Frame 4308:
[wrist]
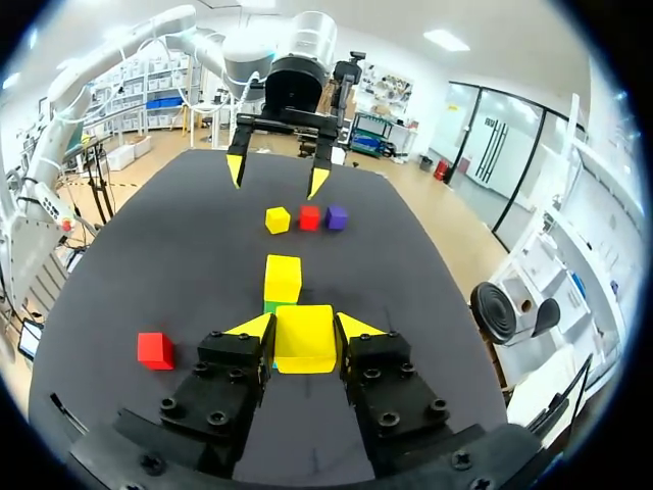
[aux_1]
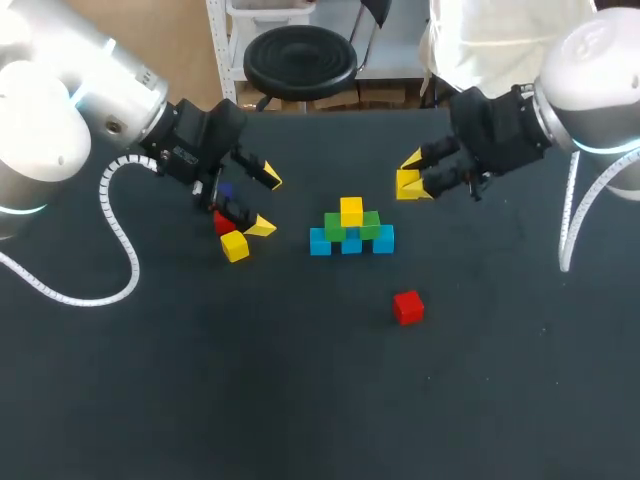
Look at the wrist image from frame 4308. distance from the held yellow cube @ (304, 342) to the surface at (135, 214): 16 inches
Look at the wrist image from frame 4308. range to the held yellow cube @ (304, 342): 4 inches
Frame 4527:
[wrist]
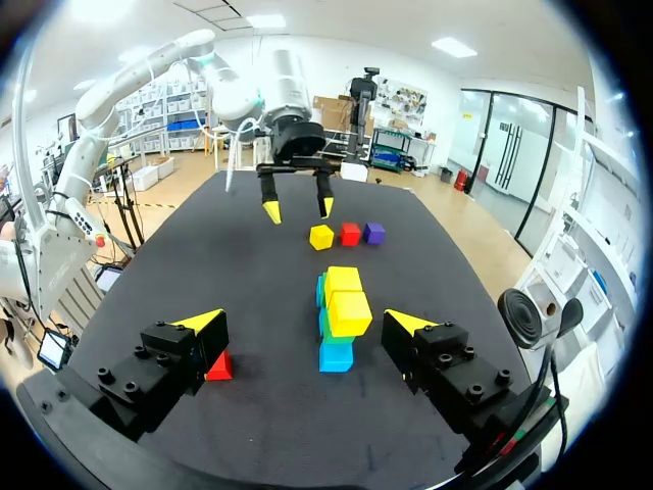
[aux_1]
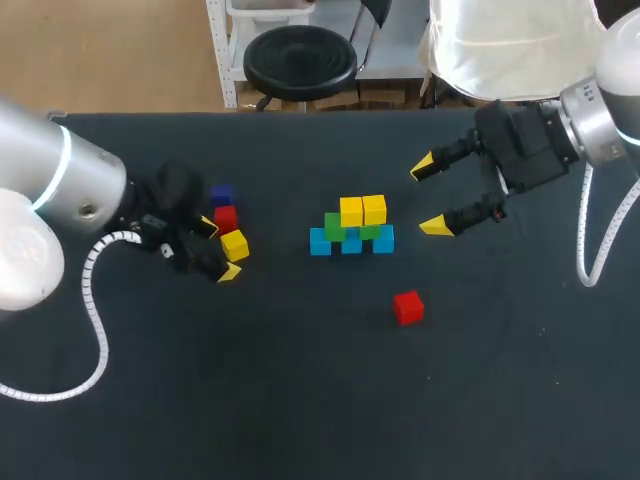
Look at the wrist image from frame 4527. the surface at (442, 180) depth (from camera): 147 inches
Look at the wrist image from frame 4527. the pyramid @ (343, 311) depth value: 7 inches
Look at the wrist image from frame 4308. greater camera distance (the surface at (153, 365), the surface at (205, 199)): the surface at (205, 199)
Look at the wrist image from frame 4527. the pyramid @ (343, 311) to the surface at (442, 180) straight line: 180 inches
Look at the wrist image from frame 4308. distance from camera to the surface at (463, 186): 136 inches
